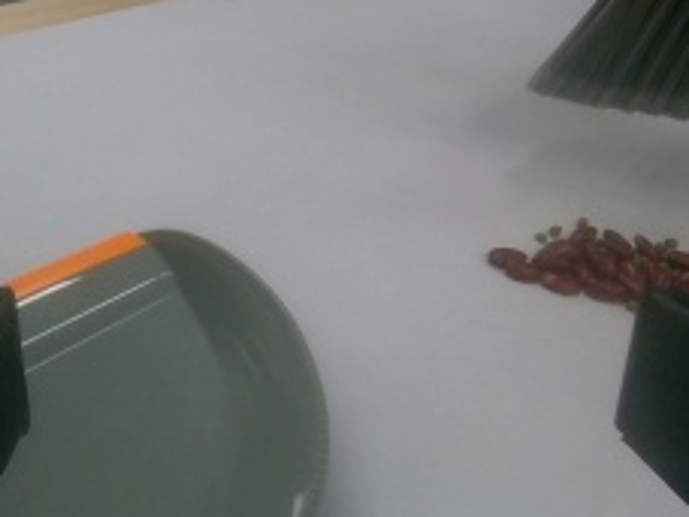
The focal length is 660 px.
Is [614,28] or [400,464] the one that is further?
[614,28]

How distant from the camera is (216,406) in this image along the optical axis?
0.649ft

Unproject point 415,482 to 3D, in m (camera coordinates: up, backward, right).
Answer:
(-0.065, -0.194, 0.020)

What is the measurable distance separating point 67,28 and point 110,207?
18.9 centimetres

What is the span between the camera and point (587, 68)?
12.11 inches

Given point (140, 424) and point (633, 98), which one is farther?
point (633, 98)

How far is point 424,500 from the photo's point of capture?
0.624ft

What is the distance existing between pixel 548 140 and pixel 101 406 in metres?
0.28

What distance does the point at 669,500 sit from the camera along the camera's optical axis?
0.679 feet

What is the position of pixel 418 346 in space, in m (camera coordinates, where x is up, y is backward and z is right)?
(-0.031, -0.237, 0.025)

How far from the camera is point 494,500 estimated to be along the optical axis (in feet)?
0.64

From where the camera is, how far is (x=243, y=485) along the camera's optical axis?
0.18 metres

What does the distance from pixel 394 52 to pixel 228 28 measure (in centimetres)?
10.9

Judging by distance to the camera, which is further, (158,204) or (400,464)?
(158,204)

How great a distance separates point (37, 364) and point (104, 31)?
0.27 meters

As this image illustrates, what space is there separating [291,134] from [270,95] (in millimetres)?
43

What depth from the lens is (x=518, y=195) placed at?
0.32m

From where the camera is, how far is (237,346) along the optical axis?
21.0cm

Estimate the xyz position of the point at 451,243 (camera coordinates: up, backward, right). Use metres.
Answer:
(0.006, -0.286, 0.044)

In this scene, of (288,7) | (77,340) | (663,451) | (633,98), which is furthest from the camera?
(288,7)

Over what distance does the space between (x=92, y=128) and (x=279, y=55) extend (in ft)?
0.46

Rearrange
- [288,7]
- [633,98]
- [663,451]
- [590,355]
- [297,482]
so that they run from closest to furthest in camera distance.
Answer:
1. [663,451]
2. [297,482]
3. [590,355]
4. [633,98]
5. [288,7]

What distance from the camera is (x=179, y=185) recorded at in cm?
28.7
